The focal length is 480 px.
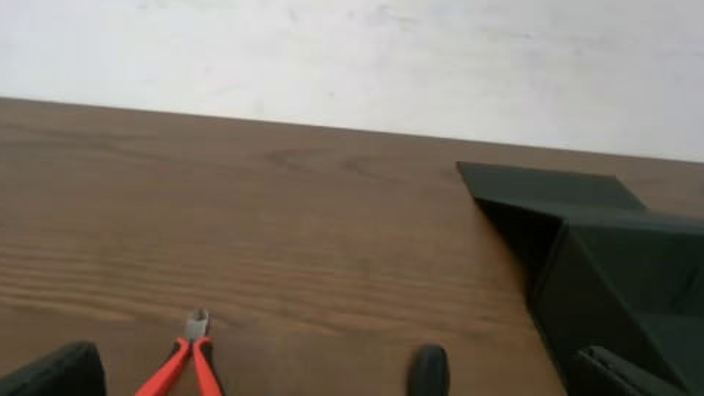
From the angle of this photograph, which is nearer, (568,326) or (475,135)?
(568,326)

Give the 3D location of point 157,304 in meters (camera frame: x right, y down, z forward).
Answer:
(-0.133, 0.073, 0.321)

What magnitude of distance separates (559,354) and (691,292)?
5.18 inches

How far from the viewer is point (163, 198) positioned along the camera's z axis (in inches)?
16.90

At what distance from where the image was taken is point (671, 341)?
35.3 centimetres

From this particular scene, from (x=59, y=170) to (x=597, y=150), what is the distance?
643 millimetres

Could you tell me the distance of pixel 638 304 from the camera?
1.216ft

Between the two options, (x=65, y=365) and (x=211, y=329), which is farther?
(x=211, y=329)

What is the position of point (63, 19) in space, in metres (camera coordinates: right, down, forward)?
(-0.324, -0.200, 0.523)

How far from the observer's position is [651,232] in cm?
33.6

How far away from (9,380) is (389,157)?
50.0cm

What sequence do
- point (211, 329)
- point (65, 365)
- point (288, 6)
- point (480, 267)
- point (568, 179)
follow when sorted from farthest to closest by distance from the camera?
point (568, 179) → point (288, 6) → point (480, 267) → point (211, 329) → point (65, 365)

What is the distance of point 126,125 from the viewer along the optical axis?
547 mm

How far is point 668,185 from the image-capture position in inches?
23.14

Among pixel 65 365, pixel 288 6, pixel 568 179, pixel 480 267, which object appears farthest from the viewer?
pixel 568 179

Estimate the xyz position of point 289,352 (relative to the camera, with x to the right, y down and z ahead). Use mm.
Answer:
(-40, 99, 302)

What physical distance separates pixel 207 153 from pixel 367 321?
0.280m

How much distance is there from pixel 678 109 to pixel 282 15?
0.512 m

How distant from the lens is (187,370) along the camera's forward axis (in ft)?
0.912

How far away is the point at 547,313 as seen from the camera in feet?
1.121

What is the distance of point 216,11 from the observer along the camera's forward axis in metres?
0.527

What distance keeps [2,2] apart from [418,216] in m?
0.510
